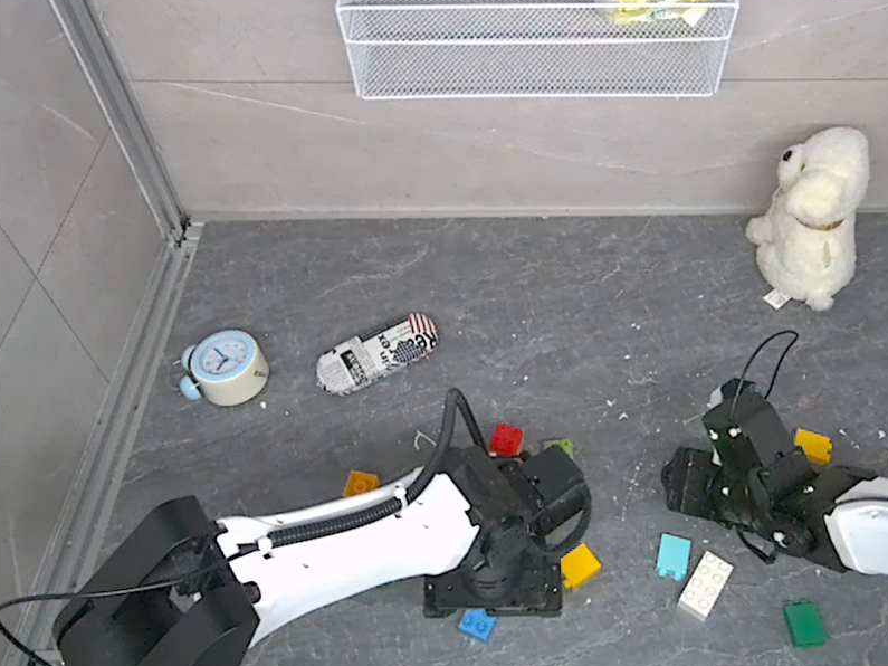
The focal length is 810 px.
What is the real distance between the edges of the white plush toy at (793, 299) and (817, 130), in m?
0.226
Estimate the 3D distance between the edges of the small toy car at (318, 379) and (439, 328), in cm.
16.5
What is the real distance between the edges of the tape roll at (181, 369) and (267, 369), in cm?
10.4
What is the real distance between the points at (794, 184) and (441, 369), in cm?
50.8
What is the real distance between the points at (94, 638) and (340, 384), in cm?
56.4
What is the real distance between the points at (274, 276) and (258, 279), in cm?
2.2
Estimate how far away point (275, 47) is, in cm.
104.5
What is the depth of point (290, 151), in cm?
117.0
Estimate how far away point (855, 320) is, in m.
1.110
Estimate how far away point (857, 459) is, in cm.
97.6
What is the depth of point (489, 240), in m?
1.211
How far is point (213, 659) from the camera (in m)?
0.422
